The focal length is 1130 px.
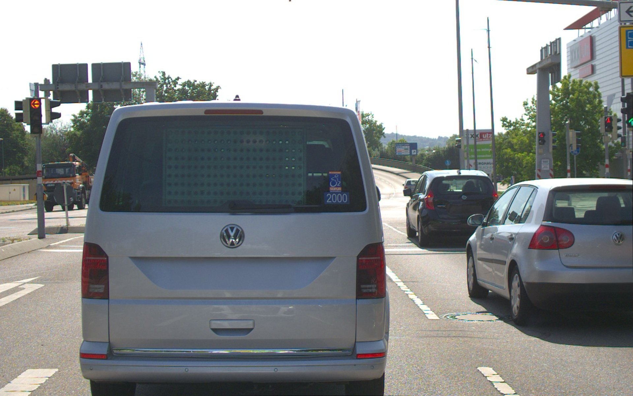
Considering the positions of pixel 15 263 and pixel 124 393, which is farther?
pixel 15 263

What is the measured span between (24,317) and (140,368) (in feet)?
20.3

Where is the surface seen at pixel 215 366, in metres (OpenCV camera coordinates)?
(-0.54, 0.94, 6.22)

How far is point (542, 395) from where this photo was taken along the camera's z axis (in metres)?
7.77

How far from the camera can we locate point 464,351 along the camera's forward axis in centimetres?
969

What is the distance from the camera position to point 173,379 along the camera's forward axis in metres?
6.18

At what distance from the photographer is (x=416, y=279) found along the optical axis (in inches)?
637

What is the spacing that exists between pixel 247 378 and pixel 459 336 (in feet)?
15.9

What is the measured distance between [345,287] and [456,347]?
12.9ft

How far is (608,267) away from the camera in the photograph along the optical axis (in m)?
10.3

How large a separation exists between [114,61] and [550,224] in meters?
43.2

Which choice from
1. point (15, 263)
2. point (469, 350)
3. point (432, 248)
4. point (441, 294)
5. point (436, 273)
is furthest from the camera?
point (432, 248)

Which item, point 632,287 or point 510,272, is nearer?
point 632,287

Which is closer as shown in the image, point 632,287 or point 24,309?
point 632,287

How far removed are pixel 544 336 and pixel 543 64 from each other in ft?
128

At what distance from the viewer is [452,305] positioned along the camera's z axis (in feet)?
43.0

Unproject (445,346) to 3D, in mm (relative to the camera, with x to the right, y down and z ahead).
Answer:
(1151, 1330, 9949)

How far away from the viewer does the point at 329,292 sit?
6259 mm

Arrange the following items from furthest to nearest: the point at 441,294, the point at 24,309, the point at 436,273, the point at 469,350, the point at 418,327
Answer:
1. the point at 436,273
2. the point at 441,294
3. the point at 24,309
4. the point at 418,327
5. the point at 469,350

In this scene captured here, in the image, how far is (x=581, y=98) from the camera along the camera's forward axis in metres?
71.3

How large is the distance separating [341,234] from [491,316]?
6273 millimetres

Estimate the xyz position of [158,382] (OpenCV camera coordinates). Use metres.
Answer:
(-0.85, 1.02, 6.17)

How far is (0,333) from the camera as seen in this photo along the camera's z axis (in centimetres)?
1079
